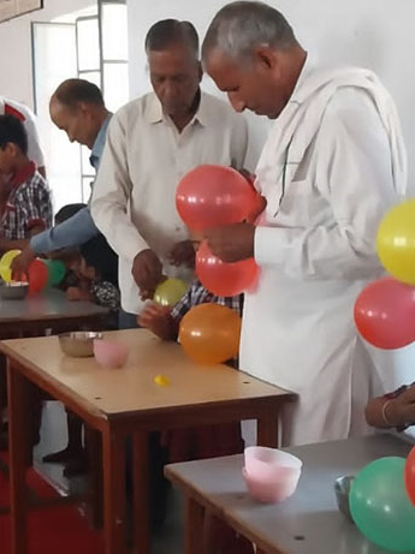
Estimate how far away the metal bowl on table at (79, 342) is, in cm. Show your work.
Opposite edges: (58, 336), (101, 336)
True size ≈ 11.2 cm
Size in pixels = 101 − 58 = 43 px
Focal length ≈ 970 px
Distance = focal length × true size / size in pixels = 970 × 11.2 / 43 = 252.7 cm
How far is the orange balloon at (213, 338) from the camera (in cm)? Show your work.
Opposite edges: (178, 334), (240, 334)
True size ≈ 15.6 cm
Size in pixels = 240 − 178 = 62 px
Distance = focal length × true size / size in pixels = 970 × 15.6 / 62 = 244.1 cm
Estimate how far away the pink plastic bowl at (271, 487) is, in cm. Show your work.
Opposite edges: (243, 478), (300, 478)
True size ≈ 9.4 cm
Size in pixels = 300 − 243 = 57 px
Distance = focal length × true size / size in pixels = 970 × 9.4 / 57 = 160.0 cm
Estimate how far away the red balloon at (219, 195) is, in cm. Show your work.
Opposite edges: (175, 199), (262, 199)
True size ≈ 20.5 cm
Size in pixels = 262 − 175 = 87 px
Distance = focal length × true size / size in pixels = 970 × 20.5 / 87 = 228.6 cm
